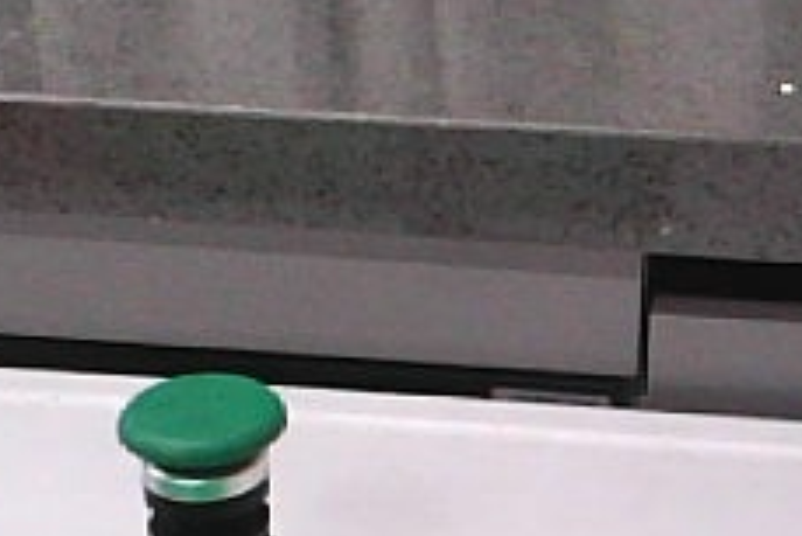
Grasp planning: width of the green button?
A: 3.7 cm
B: 1.3 cm
C: 2.2 cm
A

